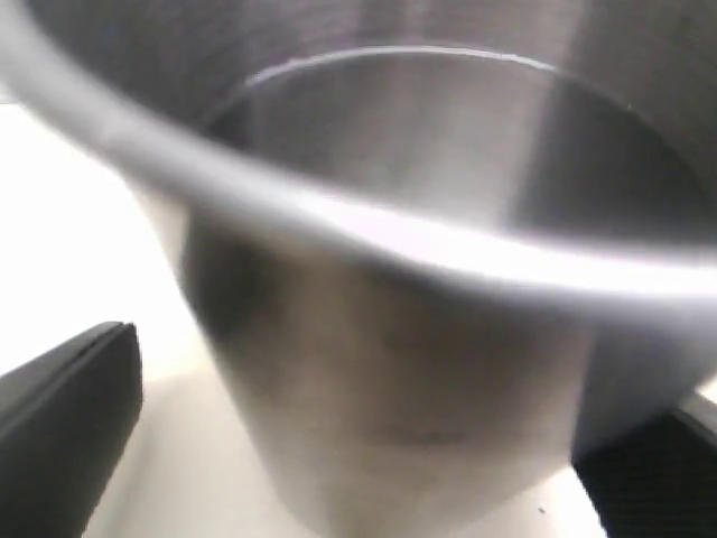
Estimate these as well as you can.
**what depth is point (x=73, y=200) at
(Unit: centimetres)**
18.7 centimeters

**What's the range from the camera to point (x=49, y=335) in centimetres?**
15.4 centimeters

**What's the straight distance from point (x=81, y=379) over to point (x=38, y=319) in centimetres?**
7.5 centimeters

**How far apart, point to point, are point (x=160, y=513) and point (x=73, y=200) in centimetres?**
11.0 centimeters

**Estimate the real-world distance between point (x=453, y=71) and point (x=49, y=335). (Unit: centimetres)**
12.8 centimeters

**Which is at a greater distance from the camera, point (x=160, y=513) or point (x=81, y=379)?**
point (x=160, y=513)

